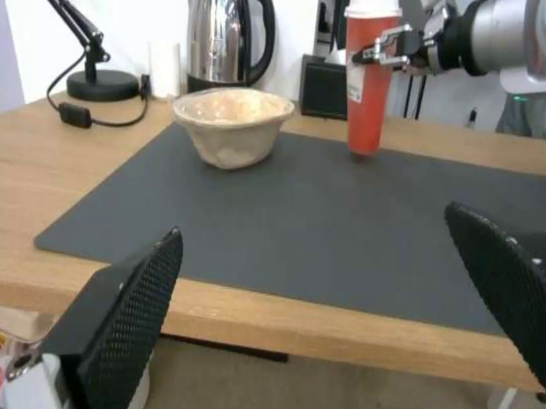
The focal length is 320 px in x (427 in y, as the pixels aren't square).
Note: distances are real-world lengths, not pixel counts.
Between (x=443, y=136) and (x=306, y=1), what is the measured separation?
0.420 metres

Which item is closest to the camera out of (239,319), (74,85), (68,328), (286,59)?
(68,328)

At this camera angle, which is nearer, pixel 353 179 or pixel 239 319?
pixel 239 319

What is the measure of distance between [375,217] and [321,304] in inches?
6.81

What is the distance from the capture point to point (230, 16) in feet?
2.345

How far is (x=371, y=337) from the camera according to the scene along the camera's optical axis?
25.8cm

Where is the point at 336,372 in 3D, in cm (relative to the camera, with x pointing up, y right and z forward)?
(-48.9, 24.6, 123.8)

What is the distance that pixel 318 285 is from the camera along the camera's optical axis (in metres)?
0.304

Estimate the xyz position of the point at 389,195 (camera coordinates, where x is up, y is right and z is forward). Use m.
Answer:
(0.010, 0.176, 0.479)

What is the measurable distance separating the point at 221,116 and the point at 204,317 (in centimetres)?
33.4

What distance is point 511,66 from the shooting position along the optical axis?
32.9cm

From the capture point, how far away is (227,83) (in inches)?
29.65

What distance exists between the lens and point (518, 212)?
0.481 m

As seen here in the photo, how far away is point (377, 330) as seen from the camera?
0.265 m

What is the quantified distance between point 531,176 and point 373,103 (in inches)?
14.46

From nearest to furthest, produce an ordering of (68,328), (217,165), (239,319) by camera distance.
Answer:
(68,328) → (239,319) → (217,165)

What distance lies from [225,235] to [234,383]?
92.4 cm

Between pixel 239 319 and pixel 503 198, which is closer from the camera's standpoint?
pixel 239 319

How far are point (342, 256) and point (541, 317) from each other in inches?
10.57

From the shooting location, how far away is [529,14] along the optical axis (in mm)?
301

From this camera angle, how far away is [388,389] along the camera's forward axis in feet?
3.979

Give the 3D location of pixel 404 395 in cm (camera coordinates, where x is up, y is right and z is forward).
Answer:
(-54.4, 49.9, 120.2)

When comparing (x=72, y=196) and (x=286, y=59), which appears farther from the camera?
(x=286, y=59)
